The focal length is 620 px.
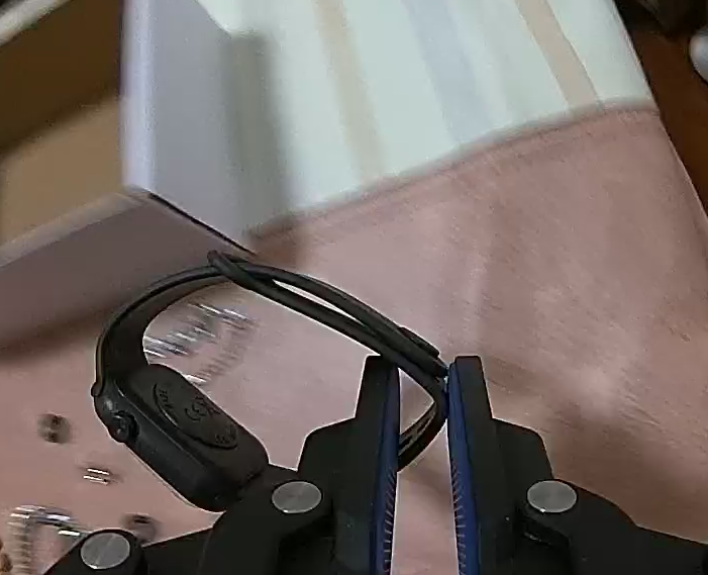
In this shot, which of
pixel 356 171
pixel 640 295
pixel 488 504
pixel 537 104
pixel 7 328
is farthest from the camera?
pixel 7 328

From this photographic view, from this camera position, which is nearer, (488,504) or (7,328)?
(488,504)

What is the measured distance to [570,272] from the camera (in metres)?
0.20

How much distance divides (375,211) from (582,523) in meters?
0.17

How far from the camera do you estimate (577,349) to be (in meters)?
0.20

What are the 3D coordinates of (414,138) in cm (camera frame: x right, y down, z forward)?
(2.3, -5.7, 23.4)

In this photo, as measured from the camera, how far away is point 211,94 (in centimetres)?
25.3

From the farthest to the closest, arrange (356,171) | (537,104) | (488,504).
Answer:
(356,171), (537,104), (488,504)

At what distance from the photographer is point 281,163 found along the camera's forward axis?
25.3 centimetres

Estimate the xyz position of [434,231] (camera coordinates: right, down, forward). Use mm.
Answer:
(29, -20, 223)

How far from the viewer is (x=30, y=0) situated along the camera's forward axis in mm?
361

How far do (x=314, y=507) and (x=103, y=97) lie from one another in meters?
0.28

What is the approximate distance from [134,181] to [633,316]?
0.17 meters

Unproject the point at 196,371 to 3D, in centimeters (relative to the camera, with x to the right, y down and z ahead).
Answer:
(-6.4, 3.4, 24.5)

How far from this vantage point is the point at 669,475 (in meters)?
0.18

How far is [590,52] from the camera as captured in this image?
0.723 ft

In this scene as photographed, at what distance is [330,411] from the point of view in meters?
0.22

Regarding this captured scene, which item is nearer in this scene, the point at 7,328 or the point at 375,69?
the point at 375,69

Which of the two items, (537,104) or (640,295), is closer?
(640,295)

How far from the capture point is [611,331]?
7.65 inches

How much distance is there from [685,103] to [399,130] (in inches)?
21.75

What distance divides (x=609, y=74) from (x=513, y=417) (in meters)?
0.14

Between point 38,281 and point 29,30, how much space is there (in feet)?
0.39
